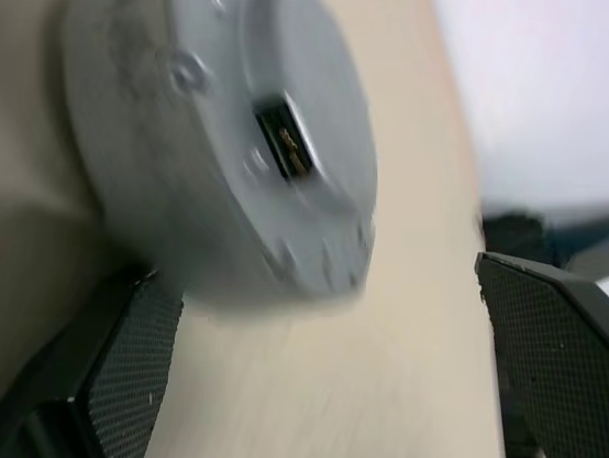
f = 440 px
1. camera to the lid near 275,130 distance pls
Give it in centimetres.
8.1 centimetres
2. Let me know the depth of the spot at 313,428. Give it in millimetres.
144 millimetres
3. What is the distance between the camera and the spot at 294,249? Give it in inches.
3.3 inches
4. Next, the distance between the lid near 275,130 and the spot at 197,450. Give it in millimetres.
68 millimetres
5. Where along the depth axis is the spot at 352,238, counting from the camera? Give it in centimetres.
10.8 centimetres
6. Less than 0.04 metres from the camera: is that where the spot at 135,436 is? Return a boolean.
False
